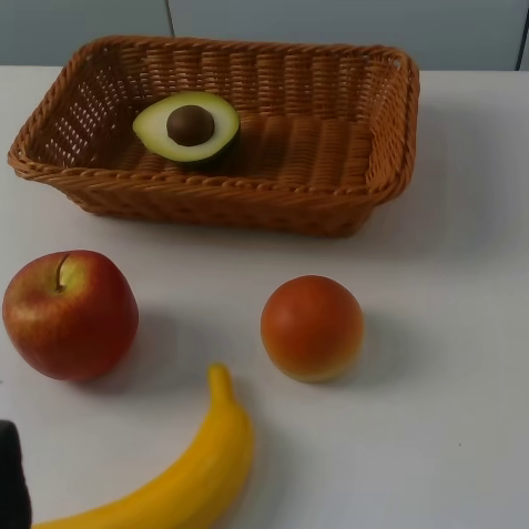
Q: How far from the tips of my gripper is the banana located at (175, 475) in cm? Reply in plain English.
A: Looks like 25.7 centimetres.
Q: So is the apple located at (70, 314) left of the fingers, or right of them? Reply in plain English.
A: Left for the apple located at (70, 314).
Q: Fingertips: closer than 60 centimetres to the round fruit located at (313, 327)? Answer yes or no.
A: Yes.
